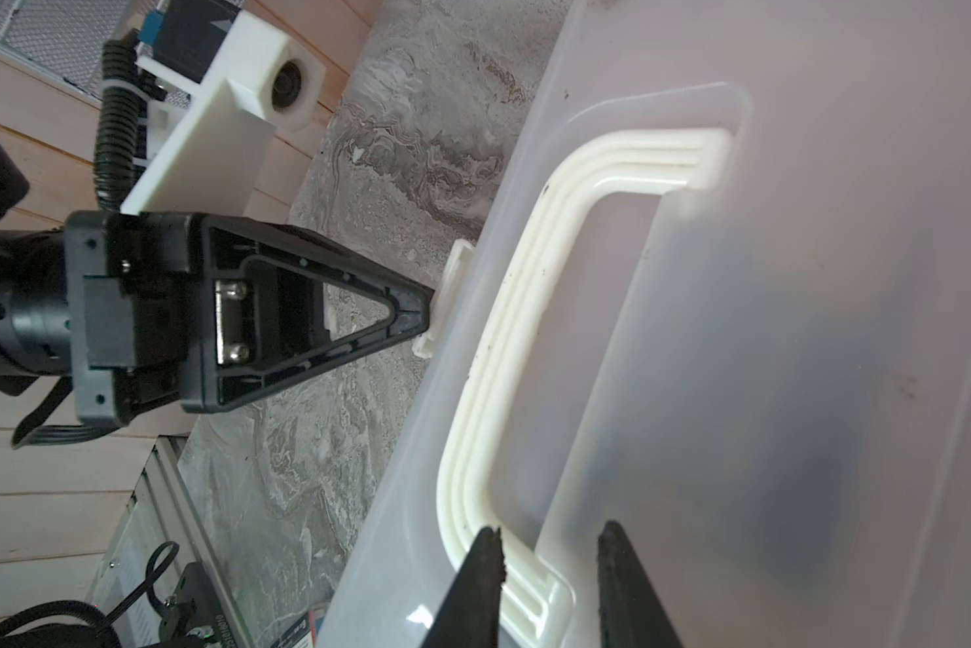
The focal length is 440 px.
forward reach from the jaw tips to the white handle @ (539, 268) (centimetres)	5.5
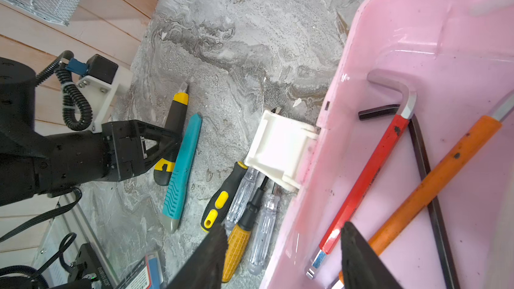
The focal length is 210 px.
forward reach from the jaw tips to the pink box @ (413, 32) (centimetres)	12.0
